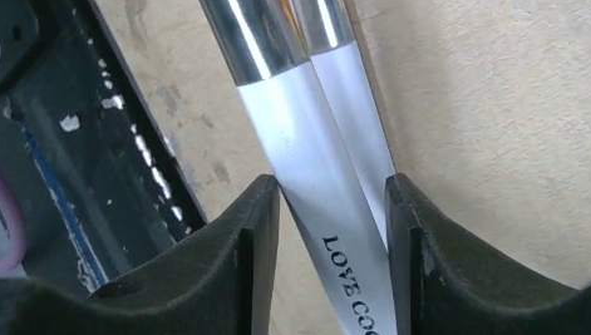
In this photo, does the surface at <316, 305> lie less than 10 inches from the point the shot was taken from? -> Yes
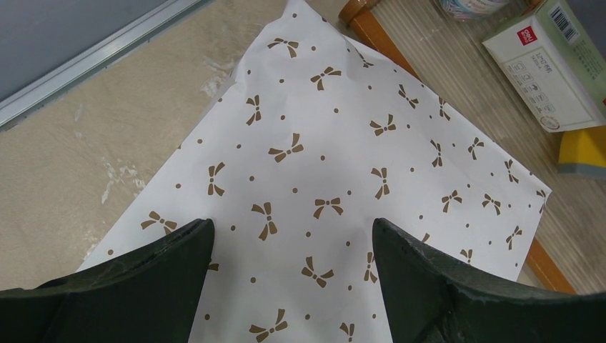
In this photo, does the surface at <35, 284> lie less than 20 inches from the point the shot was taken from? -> Yes
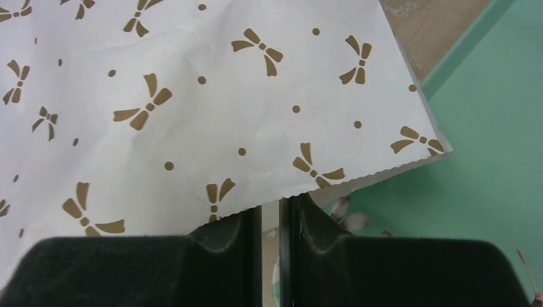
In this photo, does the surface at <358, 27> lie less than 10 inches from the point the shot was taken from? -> Yes
